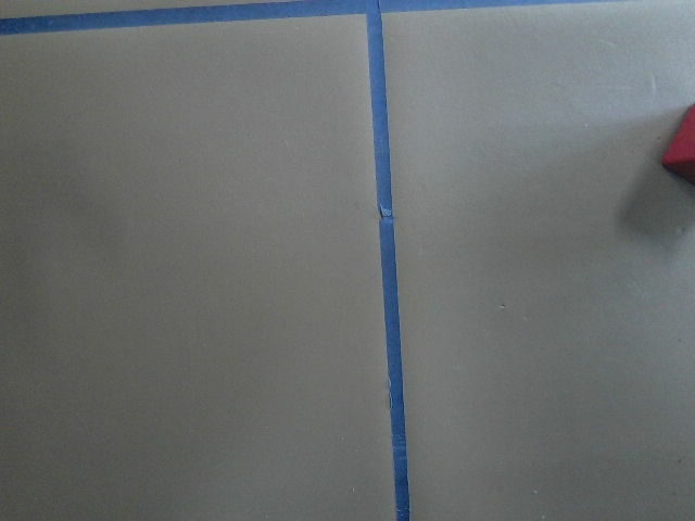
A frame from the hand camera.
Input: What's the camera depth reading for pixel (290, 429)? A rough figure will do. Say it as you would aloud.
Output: Fourteen inches
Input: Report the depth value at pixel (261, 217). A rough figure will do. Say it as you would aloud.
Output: Thirteen inches
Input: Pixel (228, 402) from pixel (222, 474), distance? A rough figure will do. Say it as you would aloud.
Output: Two inches
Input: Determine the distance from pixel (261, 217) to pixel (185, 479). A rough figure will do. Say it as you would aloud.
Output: Eight inches
